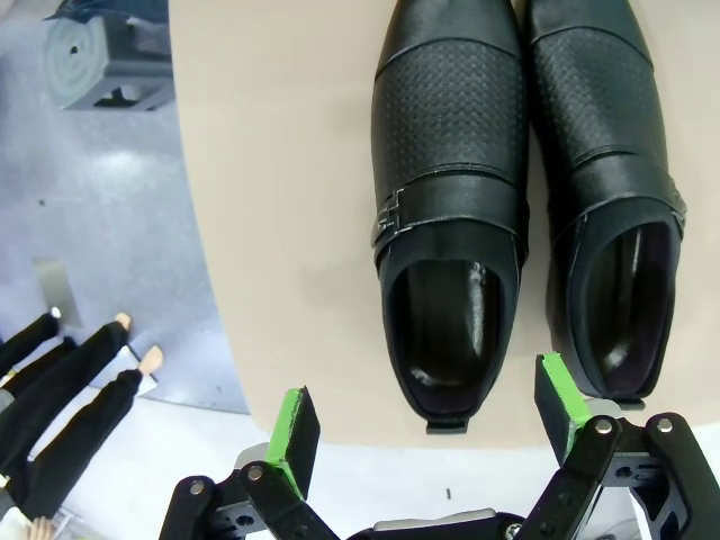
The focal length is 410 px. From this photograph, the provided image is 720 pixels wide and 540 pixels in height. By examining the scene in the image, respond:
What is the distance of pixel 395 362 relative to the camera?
223 mm

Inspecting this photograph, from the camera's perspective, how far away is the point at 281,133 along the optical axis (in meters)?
0.262

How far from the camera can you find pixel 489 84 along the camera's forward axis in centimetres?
18.0

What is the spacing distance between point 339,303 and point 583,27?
0.248 metres

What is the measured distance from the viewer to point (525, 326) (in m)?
0.288

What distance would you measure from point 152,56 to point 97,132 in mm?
631

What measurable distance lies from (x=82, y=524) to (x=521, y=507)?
14.880 feet

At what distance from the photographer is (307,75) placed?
9.60 inches

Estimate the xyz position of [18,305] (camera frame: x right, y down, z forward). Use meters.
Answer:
(-2.087, 0.171, 1.826)

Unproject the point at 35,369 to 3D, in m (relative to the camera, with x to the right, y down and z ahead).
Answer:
(-1.696, 0.476, 1.578)

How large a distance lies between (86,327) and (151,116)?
3.868 feet

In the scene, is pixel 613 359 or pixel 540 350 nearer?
pixel 613 359

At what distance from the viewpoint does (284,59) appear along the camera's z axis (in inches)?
9.50

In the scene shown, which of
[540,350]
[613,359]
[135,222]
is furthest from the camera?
[135,222]

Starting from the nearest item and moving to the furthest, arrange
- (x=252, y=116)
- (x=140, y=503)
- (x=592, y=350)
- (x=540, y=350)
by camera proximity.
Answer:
1. (x=592, y=350)
2. (x=252, y=116)
3. (x=540, y=350)
4. (x=140, y=503)

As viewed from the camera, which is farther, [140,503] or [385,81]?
[140,503]

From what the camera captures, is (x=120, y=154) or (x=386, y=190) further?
(x=120, y=154)

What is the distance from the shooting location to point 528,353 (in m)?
0.297

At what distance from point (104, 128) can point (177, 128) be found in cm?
37.7

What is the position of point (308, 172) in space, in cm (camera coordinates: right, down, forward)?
(-3.8, -7.1, 27.1)

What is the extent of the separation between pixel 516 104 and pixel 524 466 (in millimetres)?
1719

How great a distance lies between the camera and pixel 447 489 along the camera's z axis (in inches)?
65.05

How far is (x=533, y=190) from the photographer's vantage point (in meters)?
0.248
